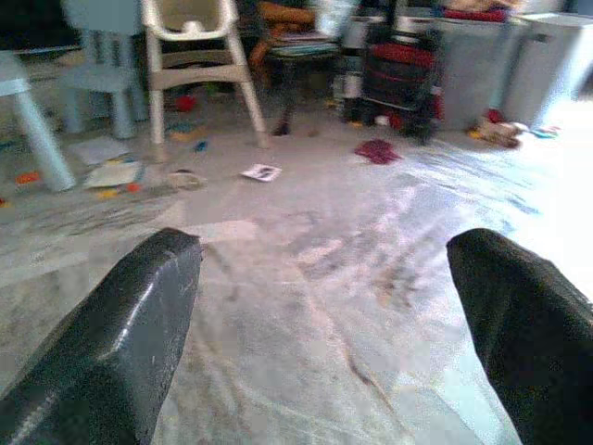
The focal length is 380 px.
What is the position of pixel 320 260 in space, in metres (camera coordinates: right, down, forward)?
(0.068, 0.137, 1.257)

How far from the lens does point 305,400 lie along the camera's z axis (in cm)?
88.3

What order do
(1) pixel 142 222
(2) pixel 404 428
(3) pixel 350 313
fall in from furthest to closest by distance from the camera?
(1) pixel 142 222 → (3) pixel 350 313 → (2) pixel 404 428

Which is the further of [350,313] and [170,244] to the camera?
[350,313]

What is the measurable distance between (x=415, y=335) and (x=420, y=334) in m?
0.01

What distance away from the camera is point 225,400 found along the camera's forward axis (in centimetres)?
88.0

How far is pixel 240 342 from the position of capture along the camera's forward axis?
1.00m

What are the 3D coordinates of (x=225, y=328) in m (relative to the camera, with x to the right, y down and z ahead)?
(-0.202, 0.300, 1.035)

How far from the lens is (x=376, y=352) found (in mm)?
987

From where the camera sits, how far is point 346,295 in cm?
113.8

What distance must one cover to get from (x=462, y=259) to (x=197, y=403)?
929 millimetres

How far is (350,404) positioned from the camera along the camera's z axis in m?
0.88

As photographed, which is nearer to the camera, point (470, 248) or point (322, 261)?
point (470, 248)

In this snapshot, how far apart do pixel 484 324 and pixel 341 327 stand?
1.00 m

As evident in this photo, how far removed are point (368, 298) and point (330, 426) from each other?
39.2 cm

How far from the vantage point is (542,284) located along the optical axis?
0.07 m

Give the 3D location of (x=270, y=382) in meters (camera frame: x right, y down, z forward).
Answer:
(-0.071, 0.396, 0.916)

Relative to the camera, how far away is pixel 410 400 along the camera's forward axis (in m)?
0.89

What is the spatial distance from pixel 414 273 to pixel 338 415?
0.53 metres

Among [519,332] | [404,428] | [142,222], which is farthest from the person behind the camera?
[142,222]

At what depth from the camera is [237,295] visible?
3.702ft

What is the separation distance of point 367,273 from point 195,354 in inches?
22.25

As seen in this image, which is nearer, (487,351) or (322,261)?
(487,351)
